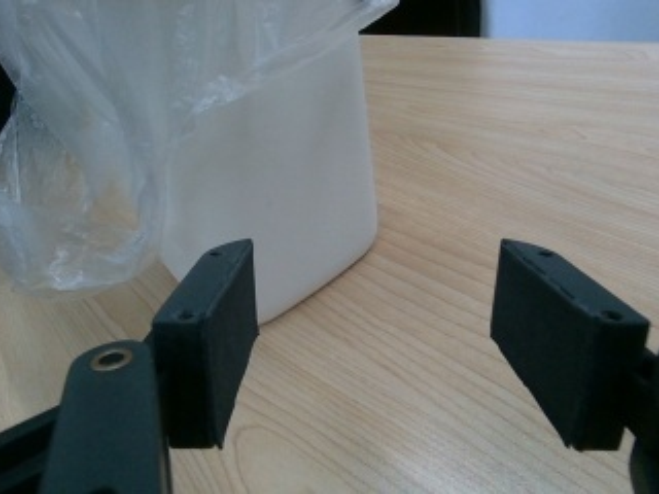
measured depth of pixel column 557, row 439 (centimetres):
15
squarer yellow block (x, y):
No squarer yellow block visible.
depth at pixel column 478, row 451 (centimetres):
15
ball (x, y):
No ball in view.
